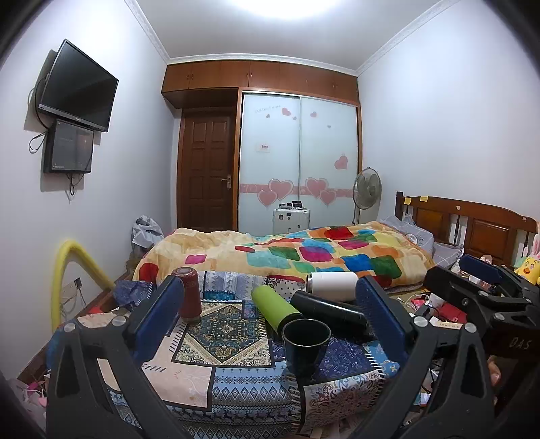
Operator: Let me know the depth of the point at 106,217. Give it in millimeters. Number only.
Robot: 1255
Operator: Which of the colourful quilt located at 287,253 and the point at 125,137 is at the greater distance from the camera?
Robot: point at 125,137
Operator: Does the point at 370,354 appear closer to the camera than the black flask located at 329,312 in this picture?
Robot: Yep.
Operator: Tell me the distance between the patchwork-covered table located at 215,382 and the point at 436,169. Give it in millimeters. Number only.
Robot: 1759
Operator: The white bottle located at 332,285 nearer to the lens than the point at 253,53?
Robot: Yep.
